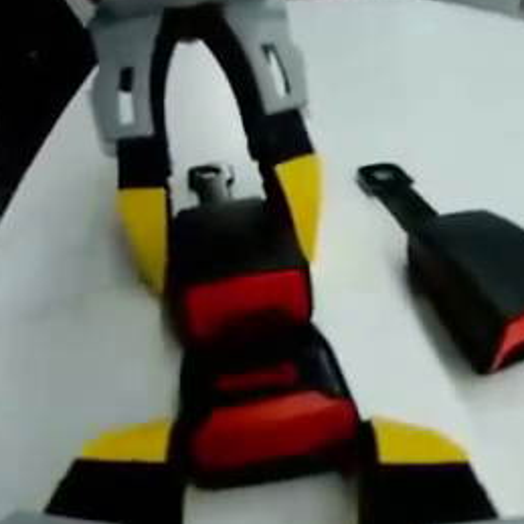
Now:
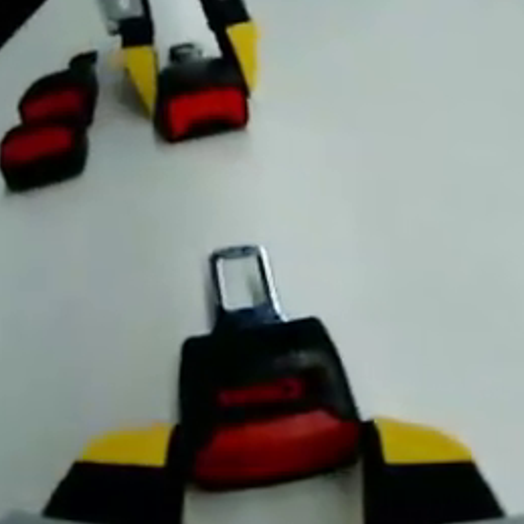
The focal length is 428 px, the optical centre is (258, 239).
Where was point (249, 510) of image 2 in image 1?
moved
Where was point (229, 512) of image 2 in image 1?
moved
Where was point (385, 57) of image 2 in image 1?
out of view
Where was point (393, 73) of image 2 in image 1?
out of view
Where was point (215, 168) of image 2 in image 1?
out of view
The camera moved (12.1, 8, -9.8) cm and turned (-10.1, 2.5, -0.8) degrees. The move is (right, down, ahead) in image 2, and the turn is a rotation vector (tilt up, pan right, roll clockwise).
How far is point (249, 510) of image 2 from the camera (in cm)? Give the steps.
In image 1: it moved, so can't triangulate
Estimated depth ≈ 10.9 cm
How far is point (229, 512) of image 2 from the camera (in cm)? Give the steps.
In image 1: it moved, so can't triangulate
Estimated depth ≈ 10.9 cm
